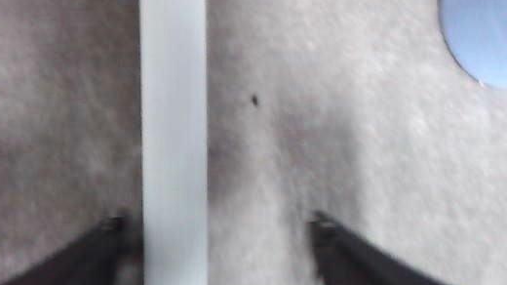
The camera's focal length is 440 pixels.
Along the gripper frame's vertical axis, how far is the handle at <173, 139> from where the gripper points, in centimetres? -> Move the gripper 2.8 cm up.
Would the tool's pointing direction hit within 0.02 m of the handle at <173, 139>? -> no
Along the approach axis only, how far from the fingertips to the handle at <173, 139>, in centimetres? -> The handle at <173, 139>: 1.0 cm.
